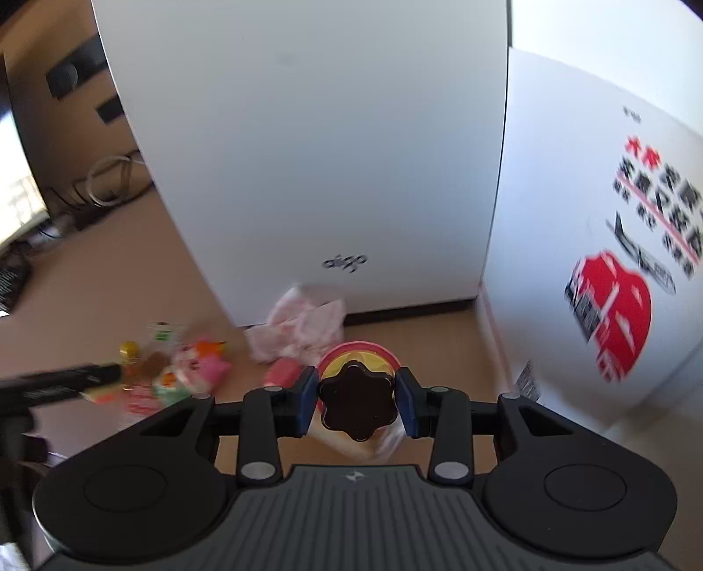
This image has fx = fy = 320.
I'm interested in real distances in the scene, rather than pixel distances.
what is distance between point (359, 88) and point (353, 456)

I get 24.0 cm.

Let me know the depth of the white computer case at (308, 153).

Roughly 18.7 cm from the viewpoint.

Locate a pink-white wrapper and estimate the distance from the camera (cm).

(303, 329), 26.5 cm

